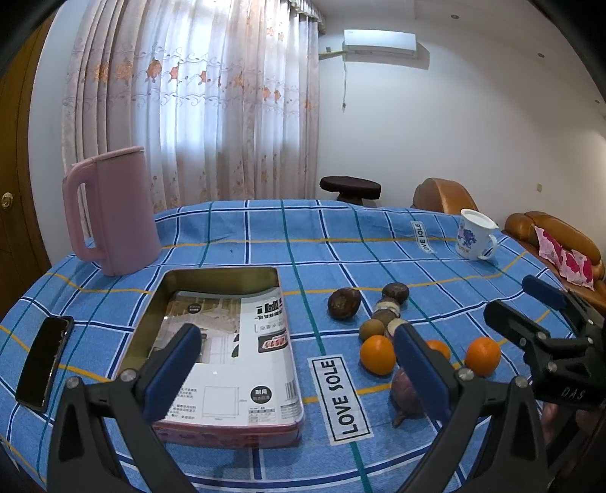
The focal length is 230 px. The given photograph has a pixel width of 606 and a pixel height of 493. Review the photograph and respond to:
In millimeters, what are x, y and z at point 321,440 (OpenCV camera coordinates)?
(20, 145, 143)

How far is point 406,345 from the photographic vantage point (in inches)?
3.62

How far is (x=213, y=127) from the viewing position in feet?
3.750

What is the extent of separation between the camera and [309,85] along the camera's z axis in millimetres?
1923

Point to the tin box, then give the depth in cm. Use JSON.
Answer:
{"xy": [212, 341], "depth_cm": 23.1}

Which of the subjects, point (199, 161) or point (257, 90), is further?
point (257, 90)

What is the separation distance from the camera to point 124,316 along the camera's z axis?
240 millimetres

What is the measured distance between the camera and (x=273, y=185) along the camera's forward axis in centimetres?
190.2

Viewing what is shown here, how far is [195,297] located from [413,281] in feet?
1.102

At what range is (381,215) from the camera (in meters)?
0.488

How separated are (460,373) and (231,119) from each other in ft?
5.089

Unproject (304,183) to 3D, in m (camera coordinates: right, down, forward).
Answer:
(0.084, -0.796, 2.352)

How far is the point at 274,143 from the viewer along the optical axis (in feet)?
5.729

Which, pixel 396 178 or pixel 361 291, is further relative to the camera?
pixel 396 178

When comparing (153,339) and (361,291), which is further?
(361,291)

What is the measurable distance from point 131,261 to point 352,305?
1.200 ft

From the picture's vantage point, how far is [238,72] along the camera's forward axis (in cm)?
104.6

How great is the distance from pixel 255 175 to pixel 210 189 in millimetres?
443
